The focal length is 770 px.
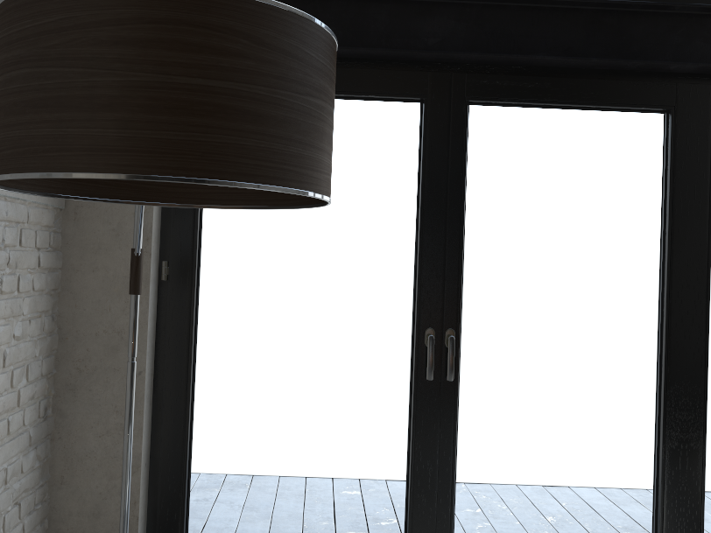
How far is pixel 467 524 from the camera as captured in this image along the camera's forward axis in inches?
189

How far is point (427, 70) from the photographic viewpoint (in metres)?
3.13

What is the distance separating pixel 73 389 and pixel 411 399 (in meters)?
1.32

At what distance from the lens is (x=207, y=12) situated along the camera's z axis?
1.04 meters

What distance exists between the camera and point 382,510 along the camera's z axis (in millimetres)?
4989

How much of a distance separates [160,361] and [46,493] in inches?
24.7

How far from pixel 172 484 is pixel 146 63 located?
2395mm

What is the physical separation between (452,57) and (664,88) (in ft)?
2.90

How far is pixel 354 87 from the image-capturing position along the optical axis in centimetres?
311

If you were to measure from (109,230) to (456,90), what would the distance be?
148cm

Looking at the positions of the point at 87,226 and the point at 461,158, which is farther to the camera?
the point at 461,158

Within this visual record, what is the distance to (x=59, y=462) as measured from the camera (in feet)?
9.62

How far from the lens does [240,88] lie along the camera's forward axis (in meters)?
1.06

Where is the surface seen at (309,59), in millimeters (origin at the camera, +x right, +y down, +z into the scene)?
(-69, -313, 1157)

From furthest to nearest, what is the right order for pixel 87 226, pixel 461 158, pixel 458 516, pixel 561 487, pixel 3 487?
pixel 561 487
pixel 458 516
pixel 461 158
pixel 87 226
pixel 3 487

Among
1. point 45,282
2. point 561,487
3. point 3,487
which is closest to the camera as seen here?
point 3,487

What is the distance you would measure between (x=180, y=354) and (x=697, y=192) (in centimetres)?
218

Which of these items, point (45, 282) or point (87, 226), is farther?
point (87, 226)

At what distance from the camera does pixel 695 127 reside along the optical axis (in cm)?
317

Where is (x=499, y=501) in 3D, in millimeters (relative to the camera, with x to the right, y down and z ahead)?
(965, 1578, 5291)

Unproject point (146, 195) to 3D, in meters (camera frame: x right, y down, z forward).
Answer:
(-0.42, -0.14, 1.55)

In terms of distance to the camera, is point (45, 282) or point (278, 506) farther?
point (278, 506)

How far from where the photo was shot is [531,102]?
314cm
